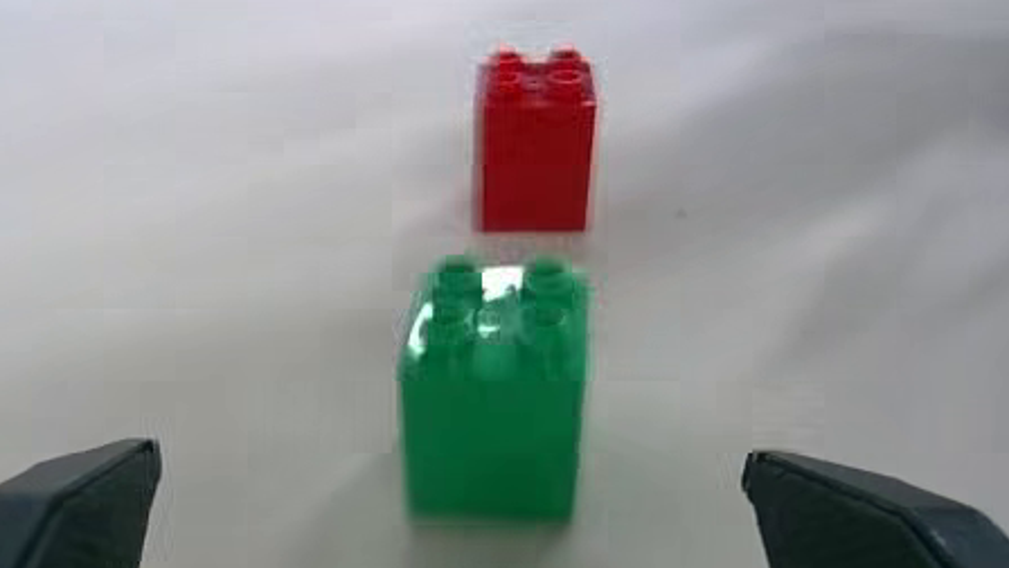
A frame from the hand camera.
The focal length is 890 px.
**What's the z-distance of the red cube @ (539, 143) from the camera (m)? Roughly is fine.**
The camera is 0.25 metres from the red cube @ (539, 143).

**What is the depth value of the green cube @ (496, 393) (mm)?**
The depth is 160 millimetres.

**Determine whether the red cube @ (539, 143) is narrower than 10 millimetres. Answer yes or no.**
No.

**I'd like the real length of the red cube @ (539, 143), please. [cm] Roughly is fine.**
Somewhere around 5 centimetres.

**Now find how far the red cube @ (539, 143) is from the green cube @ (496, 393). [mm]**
It comes to 115 millimetres.

